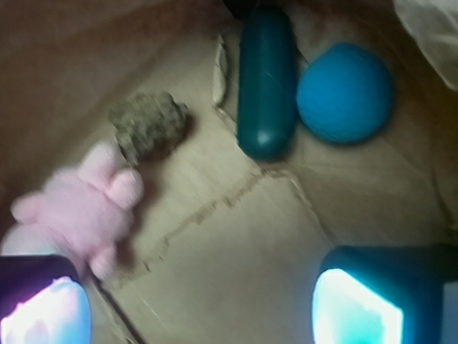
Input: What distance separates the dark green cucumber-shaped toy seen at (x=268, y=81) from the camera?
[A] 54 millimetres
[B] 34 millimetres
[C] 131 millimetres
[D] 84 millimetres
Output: [C] 131 millimetres
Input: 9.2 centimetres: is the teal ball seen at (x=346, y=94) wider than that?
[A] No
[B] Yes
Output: [A] No
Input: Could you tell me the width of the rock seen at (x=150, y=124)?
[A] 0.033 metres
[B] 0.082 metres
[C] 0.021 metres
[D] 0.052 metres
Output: [A] 0.033 metres
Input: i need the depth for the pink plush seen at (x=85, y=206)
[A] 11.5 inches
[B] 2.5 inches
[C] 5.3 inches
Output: [C] 5.3 inches
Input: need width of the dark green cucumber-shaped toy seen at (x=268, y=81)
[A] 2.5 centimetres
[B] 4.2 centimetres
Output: [A] 2.5 centimetres
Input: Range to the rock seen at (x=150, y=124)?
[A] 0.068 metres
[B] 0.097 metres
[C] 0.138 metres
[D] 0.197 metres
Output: [C] 0.138 metres
